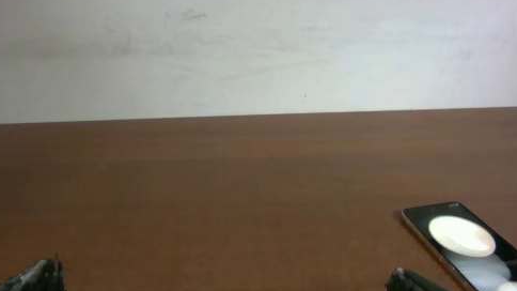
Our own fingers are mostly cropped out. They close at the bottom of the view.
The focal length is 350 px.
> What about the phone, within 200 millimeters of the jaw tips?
No.
